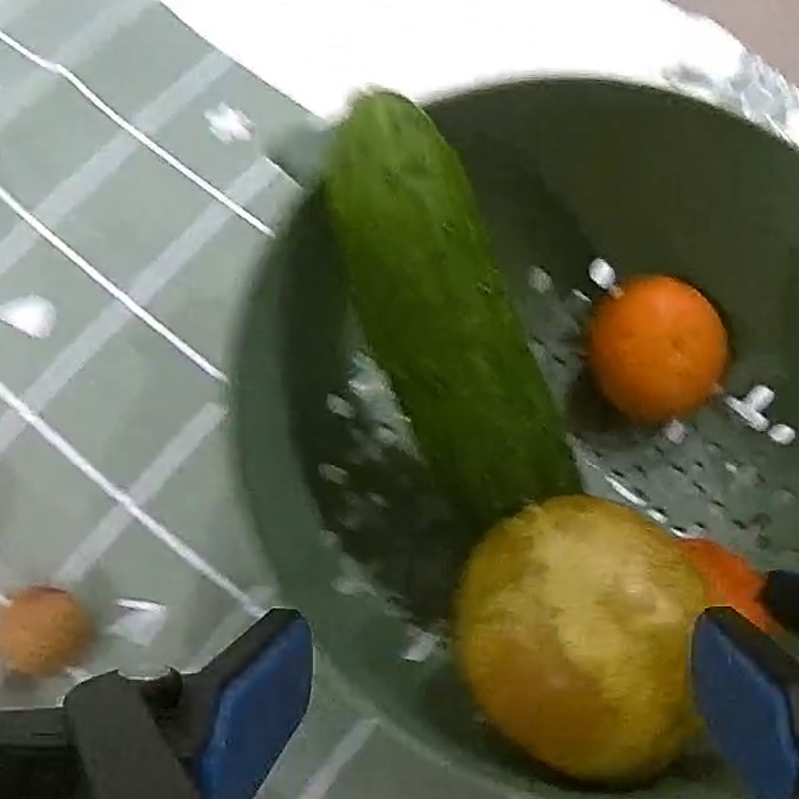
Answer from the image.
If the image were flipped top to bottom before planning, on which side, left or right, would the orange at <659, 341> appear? right
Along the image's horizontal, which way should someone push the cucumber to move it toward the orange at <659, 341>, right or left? right
